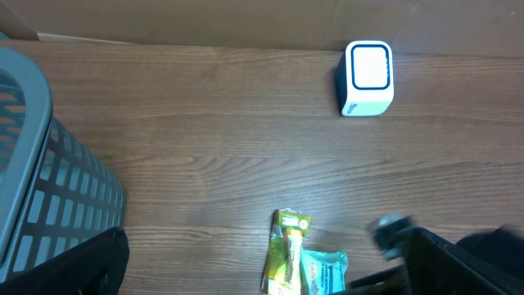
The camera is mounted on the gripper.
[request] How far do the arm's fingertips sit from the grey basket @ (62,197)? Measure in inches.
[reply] 10.1 inches.
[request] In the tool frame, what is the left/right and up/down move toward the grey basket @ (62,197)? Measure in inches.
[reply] 7.8 inches left and 3.3 inches down.
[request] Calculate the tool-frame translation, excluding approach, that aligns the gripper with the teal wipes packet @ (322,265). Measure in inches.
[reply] 3.6 inches right and 10.6 inches down.
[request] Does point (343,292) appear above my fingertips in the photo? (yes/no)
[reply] No.
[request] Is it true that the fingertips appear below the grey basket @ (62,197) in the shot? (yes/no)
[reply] Yes.
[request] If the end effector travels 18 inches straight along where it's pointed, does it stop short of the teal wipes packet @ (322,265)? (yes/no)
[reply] No.
